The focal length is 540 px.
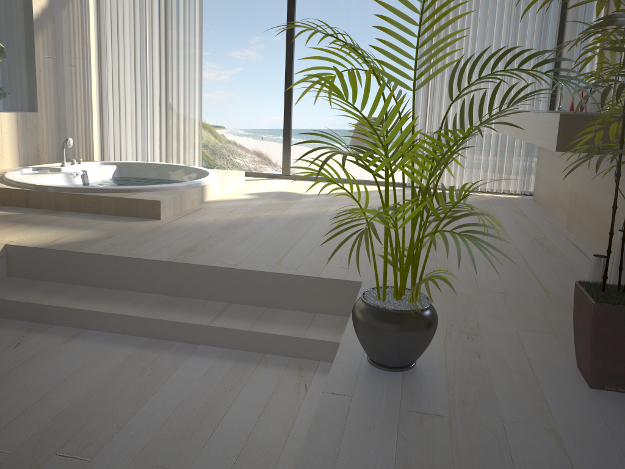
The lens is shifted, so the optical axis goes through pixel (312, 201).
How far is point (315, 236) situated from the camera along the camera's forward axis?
10.5ft

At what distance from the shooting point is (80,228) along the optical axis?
10.3 ft

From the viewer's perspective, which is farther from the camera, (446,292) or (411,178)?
(446,292)

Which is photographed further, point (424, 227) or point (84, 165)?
point (84, 165)

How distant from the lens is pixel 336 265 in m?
2.64

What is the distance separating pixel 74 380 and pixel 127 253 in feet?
2.65

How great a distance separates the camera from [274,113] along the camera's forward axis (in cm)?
1540

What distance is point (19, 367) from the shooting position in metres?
2.07

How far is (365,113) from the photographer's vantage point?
15.4 meters

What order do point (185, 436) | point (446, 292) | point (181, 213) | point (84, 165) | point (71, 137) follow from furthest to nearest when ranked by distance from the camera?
point (71, 137)
point (84, 165)
point (181, 213)
point (446, 292)
point (185, 436)

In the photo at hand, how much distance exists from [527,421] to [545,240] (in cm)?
217

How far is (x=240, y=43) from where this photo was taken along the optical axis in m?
14.9

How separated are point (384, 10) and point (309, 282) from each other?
13.7 meters

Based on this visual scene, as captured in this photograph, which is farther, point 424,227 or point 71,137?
point 71,137

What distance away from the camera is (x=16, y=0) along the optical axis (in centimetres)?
459

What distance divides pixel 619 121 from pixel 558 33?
8.85 feet

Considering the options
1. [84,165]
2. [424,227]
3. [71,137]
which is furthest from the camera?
[71,137]

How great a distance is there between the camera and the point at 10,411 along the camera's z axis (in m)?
1.78

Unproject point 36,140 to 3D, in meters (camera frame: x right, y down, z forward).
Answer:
(-2.49, -0.55, 4.89)

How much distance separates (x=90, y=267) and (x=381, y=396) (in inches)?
70.0

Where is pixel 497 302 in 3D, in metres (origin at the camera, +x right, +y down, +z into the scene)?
(0.76, 0.41, 2.22)

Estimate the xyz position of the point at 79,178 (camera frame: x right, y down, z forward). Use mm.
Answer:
(-1985, -200, 4606)

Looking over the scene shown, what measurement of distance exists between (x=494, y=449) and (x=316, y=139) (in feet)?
47.7
